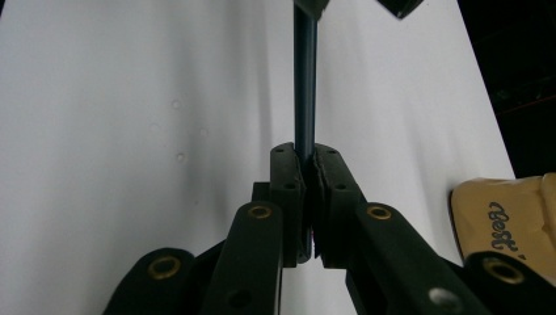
Which one is closer up, point <501, 231> or point <409, 68>? Point <501, 231>
What's the camera's distance to point <104, 74> in cm? Roughly is fine. Write numbers in words. Ten centimetres
Report the depth value at point <89, 168>. I need it in cm. Roughly is fine. Write numbers in words. Nine centimetres
How far into the scene is point <308, 68>, counting from the camera in cm? Roughly is fine. Write numbers in words. Eight centimetres
Depth reading at point <395, 109> in cm? Roughly is fine. Write numbers in words. Twenty-two centimetres
please estimate depth for point <447, 41>
I need it in cm. Roughly is fine. Write numbers in words. Thirty-seven centimetres
how far between point <501, 231> and point <395, 109>
I need it in cm. Roughly is fine. Write numbers in words. Eleven centimetres
